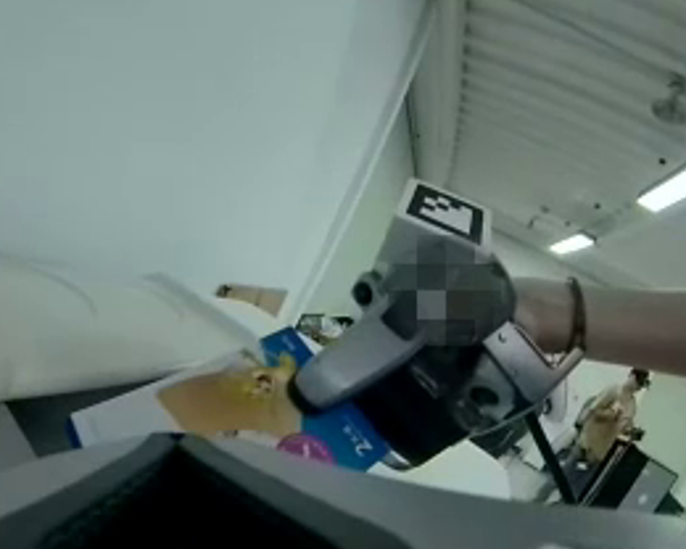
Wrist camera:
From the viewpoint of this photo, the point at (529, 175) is 439 cm away.
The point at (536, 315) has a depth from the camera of 29 cm.
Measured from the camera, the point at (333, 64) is 122 cm away.
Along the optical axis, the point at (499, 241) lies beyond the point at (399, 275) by 556 cm.
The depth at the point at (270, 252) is 142 cm.
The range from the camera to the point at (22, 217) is 44 cm.
